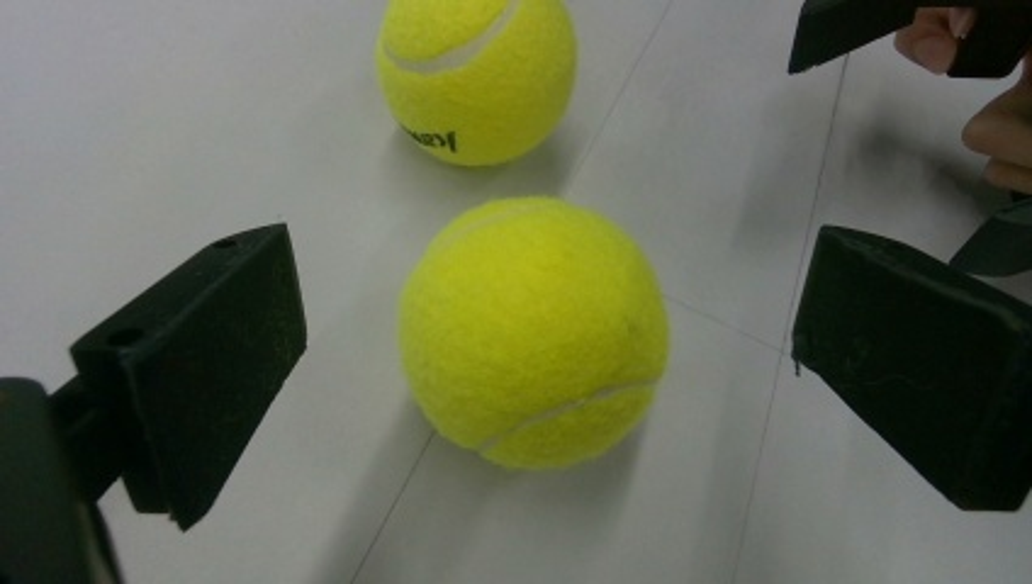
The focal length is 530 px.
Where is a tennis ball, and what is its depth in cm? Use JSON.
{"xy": [531, 327], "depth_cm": 10.3}
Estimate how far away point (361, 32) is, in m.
0.228
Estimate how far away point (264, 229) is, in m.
0.087
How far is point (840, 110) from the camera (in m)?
0.246
